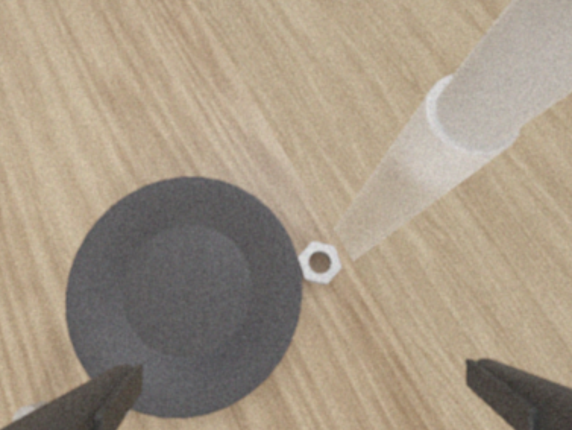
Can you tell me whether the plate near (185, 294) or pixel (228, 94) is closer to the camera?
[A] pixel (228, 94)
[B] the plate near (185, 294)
[B] the plate near (185, 294)
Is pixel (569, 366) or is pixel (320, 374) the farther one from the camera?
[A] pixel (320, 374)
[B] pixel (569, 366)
[B] pixel (569, 366)
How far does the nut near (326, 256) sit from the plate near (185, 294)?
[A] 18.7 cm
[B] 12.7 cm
[B] 12.7 cm
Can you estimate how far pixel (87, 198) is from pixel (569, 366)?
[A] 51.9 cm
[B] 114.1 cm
[B] 114.1 cm
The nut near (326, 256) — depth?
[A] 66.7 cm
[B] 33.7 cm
[B] 33.7 cm
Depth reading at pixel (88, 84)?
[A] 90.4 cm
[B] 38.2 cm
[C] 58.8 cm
[B] 38.2 cm
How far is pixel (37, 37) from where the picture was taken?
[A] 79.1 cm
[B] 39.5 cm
[B] 39.5 cm
